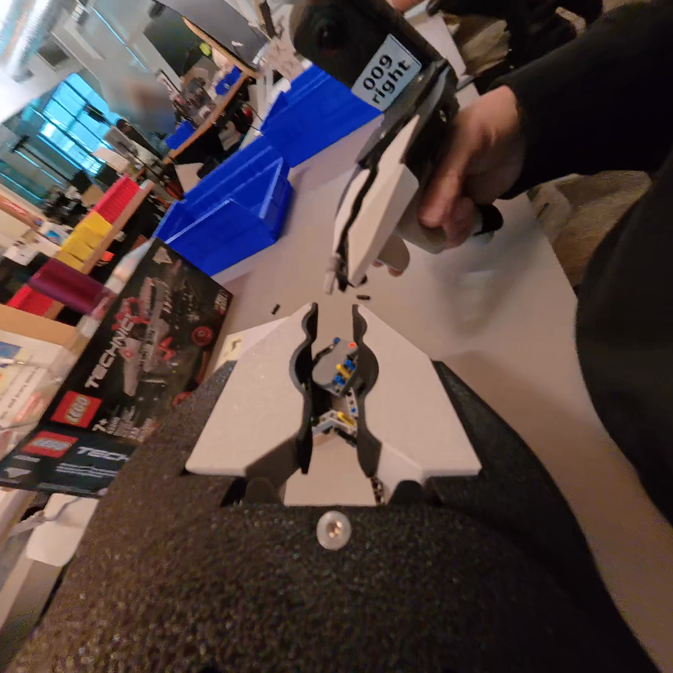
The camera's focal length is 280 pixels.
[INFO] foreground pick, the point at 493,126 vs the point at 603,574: The point at 603,574
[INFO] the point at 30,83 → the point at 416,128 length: 8.340 meters
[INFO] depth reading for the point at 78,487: 0.317 meters
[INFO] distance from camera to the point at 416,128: 0.152 meters
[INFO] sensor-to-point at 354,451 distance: 0.233 meters
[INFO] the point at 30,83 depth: 4.902 meters
